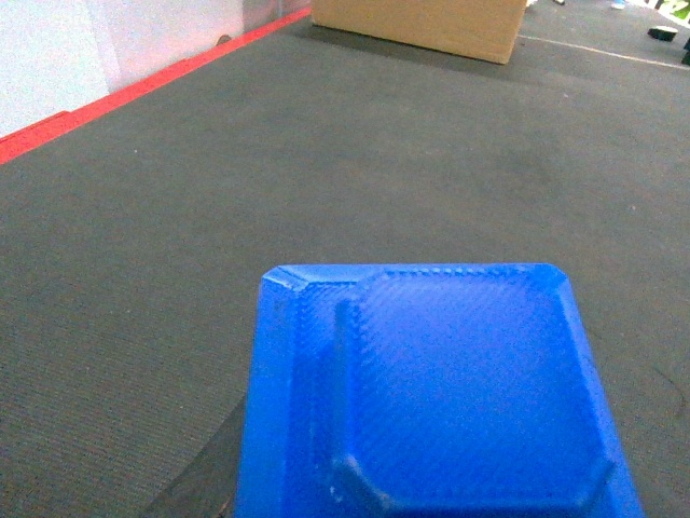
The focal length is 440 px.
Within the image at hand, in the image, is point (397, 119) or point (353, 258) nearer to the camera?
point (353, 258)

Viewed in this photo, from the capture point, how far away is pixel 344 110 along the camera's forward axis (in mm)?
644

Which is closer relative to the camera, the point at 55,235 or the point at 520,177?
the point at 55,235

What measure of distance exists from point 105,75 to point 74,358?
1.610 ft

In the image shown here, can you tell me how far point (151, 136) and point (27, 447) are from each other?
15.09 inches

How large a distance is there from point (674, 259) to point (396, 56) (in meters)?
0.674

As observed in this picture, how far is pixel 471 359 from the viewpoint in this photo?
0.063 meters

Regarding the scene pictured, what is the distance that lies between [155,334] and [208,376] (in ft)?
0.174

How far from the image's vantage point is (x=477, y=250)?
0.410 meters

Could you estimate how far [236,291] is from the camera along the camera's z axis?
335mm

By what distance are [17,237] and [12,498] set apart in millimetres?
224

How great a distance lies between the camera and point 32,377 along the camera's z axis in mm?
262

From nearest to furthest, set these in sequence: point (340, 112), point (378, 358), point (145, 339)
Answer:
point (378, 358) < point (145, 339) < point (340, 112)

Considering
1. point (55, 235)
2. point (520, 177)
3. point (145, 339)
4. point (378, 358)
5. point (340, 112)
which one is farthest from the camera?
point (340, 112)

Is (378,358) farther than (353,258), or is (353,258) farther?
(353,258)

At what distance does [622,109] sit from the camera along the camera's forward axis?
82.3 cm

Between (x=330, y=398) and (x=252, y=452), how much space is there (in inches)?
0.54

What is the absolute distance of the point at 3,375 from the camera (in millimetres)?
261

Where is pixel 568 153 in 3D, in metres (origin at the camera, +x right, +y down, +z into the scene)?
(0.304, -0.167, 0.624)

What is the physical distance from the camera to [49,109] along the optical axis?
0.528 meters

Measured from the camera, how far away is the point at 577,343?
63 millimetres

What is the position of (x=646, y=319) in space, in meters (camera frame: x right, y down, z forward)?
(0.244, 0.042, 0.366)

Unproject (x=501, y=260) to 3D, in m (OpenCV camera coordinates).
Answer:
(0.134, -0.009, 0.404)
